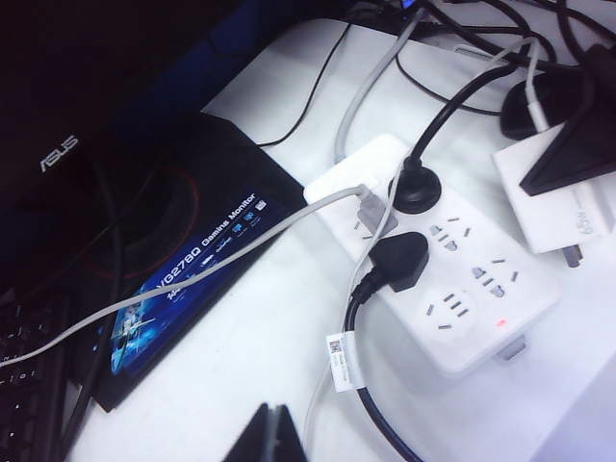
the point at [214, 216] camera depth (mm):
388
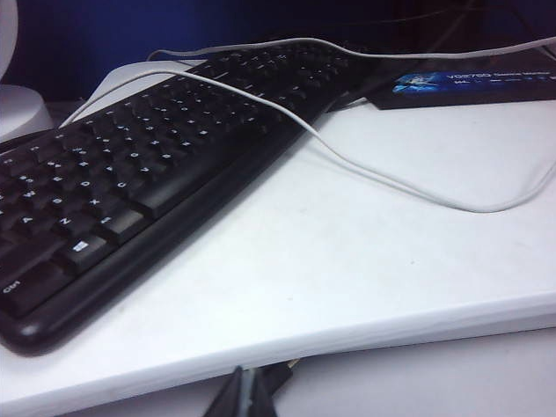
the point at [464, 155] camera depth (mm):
302
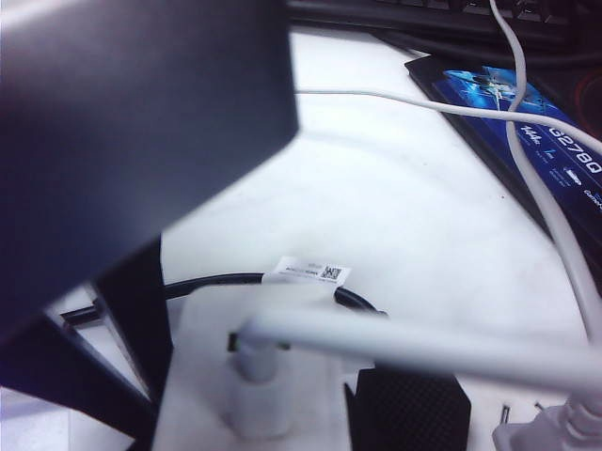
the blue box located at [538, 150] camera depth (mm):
239
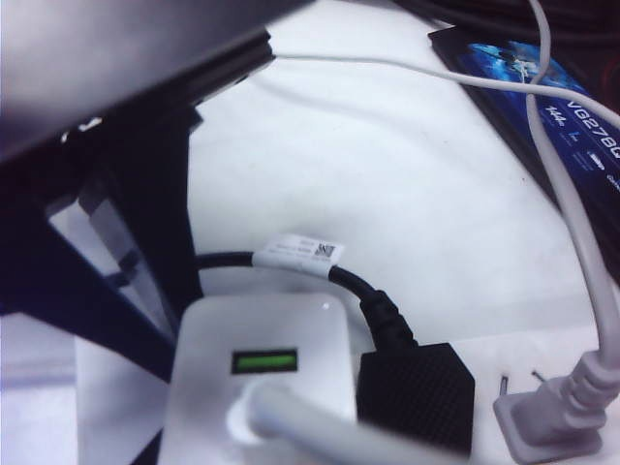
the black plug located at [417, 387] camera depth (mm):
135
